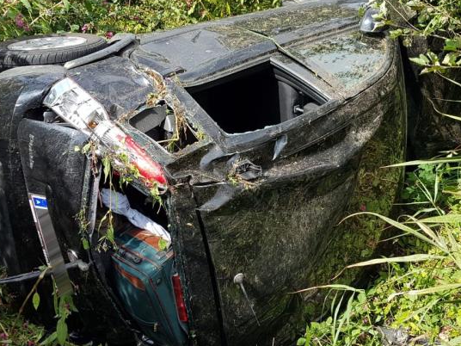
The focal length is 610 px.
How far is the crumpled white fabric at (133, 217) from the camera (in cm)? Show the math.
Endpoints: (100, 192), (171, 237)
Real size ≈ 39.1 cm
Size in the image = √((171 − 100)² + (237 − 192)²) = 84 px
Depth = focal length × real size / size in the image = 610 × 39.1 / 84 = 283.9 cm
